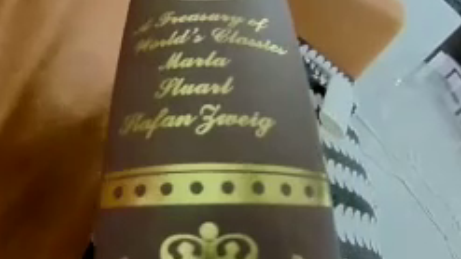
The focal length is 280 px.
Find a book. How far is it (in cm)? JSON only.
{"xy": [209, 151], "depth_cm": 7.1}
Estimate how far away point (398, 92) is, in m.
1.57
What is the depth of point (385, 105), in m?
1.37
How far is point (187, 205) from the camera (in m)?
0.07
